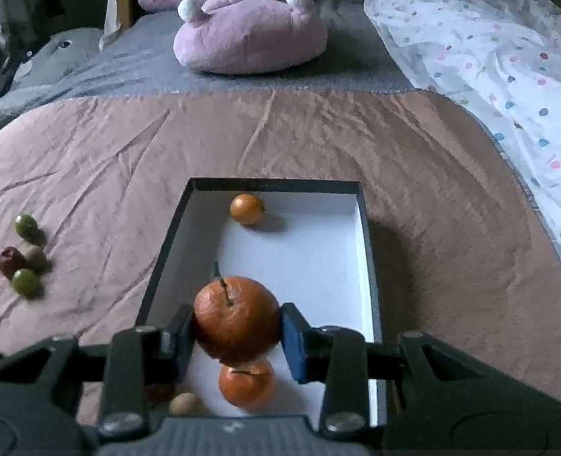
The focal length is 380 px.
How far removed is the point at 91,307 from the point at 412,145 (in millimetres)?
445

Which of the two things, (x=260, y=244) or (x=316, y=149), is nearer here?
(x=260, y=244)

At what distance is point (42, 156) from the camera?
0.491m

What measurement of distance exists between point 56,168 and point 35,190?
50mm

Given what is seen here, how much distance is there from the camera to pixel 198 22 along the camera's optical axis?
631 mm

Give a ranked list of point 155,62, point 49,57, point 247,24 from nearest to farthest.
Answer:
point 247,24, point 155,62, point 49,57

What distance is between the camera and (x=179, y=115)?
560mm

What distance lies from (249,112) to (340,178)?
195 mm

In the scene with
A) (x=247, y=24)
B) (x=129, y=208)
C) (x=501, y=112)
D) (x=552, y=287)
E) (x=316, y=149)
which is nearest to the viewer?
(x=552, y=287)

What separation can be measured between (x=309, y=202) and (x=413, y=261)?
0.406 ft

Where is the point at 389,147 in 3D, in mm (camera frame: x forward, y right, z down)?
(492, 149, -107)

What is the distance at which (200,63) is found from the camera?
661 mm

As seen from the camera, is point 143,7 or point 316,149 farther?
point 143,7

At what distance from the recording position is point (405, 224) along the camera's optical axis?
39.8cm

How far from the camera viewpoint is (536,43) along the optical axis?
59.8cm

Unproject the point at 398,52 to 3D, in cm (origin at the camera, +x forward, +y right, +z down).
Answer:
(77.8, 28.2, -39.7)

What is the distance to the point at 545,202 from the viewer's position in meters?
0.405

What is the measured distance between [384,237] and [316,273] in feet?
0.286

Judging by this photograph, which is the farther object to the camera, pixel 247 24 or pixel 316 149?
pixel 247 24

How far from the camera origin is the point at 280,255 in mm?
366

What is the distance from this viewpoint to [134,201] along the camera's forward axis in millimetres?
424

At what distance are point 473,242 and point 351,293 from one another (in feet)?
0.522

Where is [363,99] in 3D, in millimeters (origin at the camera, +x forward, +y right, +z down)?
(589, 140, -209)
